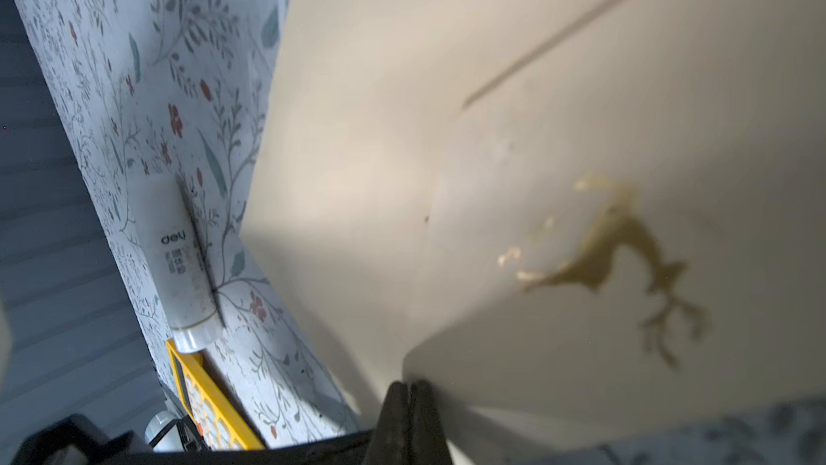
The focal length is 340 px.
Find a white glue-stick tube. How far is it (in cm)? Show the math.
Pixel: (181, 269)
Edges: (149, 178), (202, 349)
Apparent size = sqrt((202 - 149)**2 + (349 - 178)**2) = 179 px
Physical size ~ 9.6 cm
Depth = focal length * physical size / apparent size = 340 * 9.6 / 179 = 18.2 cm
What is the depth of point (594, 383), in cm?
6.0
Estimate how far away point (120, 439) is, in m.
0.12
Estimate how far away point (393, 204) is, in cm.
8.0
